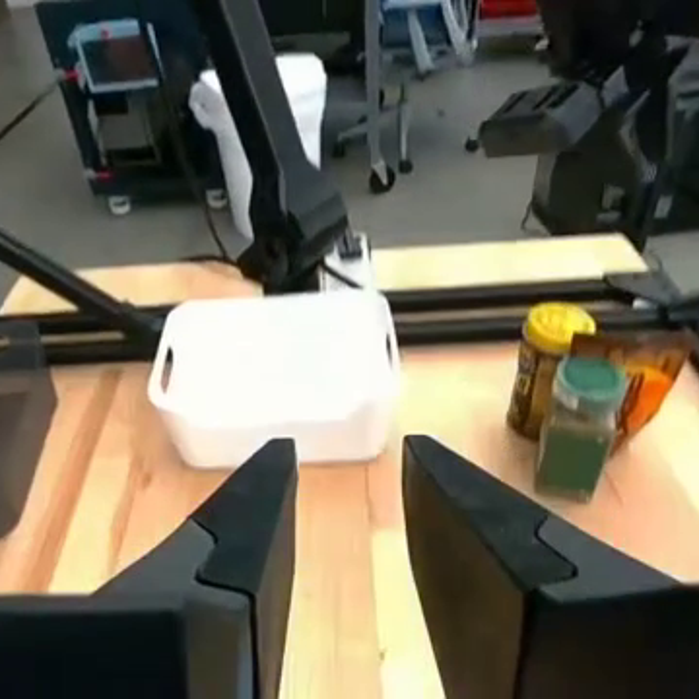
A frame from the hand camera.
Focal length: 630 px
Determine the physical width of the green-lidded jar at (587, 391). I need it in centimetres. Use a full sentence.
To fit around the green-lidded jar at (587, 391), the fingers should spread 4.6 centimetres.
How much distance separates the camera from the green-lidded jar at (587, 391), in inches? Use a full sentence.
In camera coordinates, the green-lidded jar at (587, 391) has a depth of 16.1 inches.
